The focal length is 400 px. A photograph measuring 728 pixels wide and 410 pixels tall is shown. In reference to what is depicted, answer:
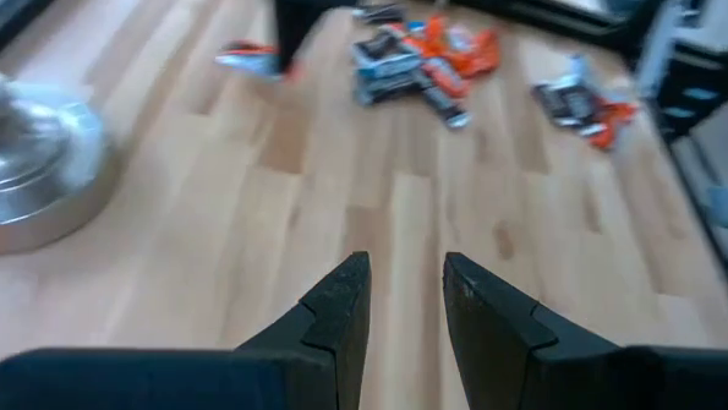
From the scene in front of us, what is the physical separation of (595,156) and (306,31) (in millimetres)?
362

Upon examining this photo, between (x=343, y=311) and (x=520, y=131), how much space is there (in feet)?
1.458

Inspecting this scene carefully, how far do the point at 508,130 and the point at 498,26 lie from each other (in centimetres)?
22.4

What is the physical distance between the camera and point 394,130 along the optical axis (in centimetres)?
41.4

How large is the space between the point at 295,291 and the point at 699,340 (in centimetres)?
36.9

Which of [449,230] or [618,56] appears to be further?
[618,56]

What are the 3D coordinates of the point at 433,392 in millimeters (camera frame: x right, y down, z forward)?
(50, 133, 279)

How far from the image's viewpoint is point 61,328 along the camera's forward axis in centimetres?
25.1

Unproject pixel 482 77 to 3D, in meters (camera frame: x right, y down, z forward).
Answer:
(0.152, -0.163, 0.502)

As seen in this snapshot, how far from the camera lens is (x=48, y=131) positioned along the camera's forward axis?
10.63 inches

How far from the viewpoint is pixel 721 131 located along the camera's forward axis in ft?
7.686

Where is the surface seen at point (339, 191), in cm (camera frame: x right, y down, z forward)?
(-2.2, -1.2, 35.6)

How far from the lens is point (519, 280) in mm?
346

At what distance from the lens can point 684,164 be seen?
49.9 centimetres

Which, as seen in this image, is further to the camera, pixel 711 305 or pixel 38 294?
pixel 711 305

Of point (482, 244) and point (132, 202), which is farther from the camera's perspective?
point (482, 244)

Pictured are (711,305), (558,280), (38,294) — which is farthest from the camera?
(711,305)

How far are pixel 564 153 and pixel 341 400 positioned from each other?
469mm

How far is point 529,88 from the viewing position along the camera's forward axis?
0.514m

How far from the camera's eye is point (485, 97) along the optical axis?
48.1cm

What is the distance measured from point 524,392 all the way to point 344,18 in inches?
20.43

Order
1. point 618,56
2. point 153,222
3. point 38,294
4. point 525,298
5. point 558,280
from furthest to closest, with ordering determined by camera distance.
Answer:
point 618,56, point 558,280, point 153,222, point 38,294, point 525,298

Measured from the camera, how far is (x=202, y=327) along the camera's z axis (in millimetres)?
269
